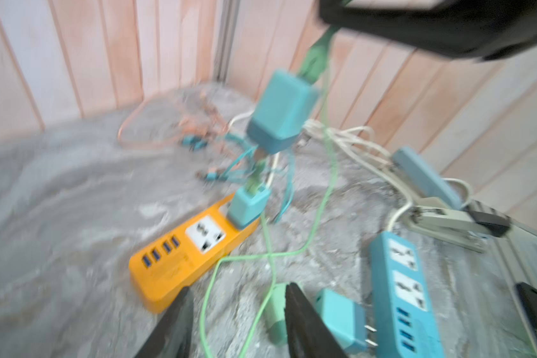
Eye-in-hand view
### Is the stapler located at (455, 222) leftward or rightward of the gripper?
right

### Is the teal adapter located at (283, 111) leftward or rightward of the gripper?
right

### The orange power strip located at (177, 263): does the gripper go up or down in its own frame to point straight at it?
down

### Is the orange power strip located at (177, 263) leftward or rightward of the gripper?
left

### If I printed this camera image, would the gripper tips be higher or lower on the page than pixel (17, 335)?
Higher

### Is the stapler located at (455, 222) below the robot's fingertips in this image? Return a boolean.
False

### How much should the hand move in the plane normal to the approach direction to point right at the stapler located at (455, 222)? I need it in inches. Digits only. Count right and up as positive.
(13.7, -5.4)

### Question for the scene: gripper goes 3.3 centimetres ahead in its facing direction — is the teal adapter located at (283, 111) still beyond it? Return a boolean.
True

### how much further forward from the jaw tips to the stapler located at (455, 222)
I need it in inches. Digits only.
8.3

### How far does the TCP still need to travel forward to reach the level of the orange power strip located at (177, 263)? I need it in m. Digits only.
0.085

